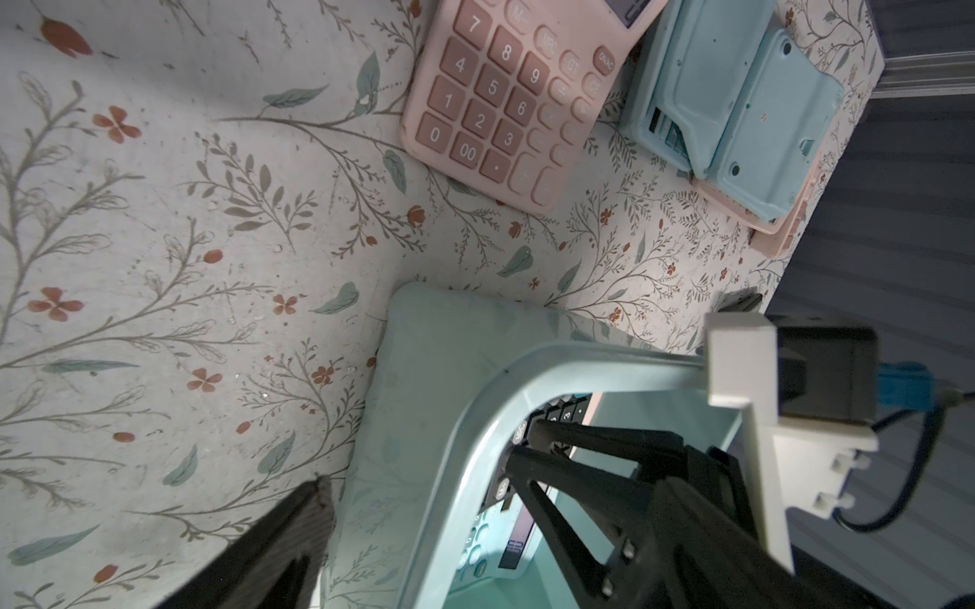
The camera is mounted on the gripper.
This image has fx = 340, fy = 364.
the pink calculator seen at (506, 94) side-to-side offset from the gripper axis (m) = 0.011 to the right
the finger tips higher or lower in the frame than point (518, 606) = higher
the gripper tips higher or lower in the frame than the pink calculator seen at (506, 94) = lower
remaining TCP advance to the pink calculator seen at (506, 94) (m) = 0.160
